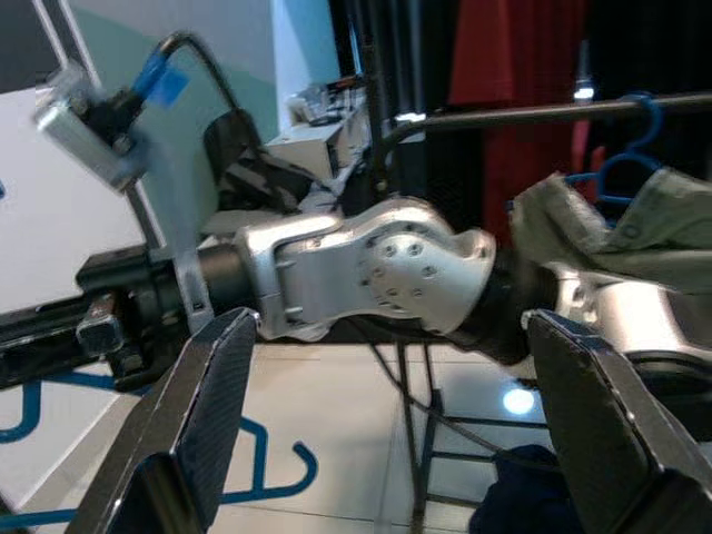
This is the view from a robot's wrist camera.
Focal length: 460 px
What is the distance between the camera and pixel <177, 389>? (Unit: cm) The camera is 7 centimetres from pixel <177, 389>.
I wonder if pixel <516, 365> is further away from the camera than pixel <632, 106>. no
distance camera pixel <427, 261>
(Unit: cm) I'd estimate 22 centimetres.
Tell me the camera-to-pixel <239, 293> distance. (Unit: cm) It's 21 centimetres away.
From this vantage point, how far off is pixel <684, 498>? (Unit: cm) Depth: 6 centimetres.
